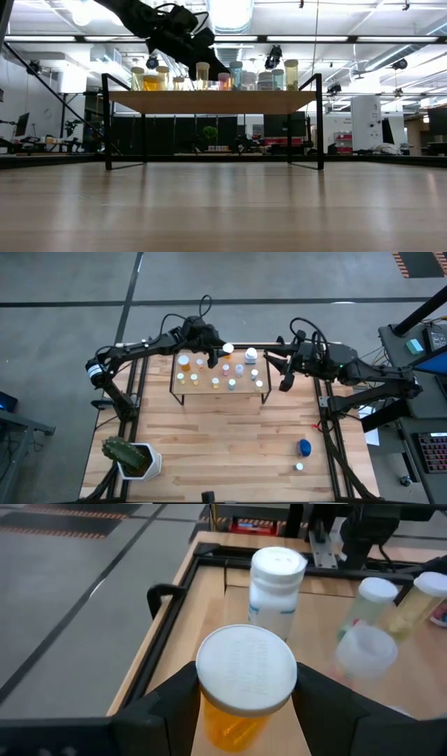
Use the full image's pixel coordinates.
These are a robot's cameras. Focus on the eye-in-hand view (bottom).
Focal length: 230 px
width of the cap @ (x=246, y=669)? Roughly 0.043 m
Depth estimate for the white bottle @ (x=275, y=587), please. Roughly 0.160 m
i need the depth for the cap @ (x=246, y=669) Roughly 0.096 m
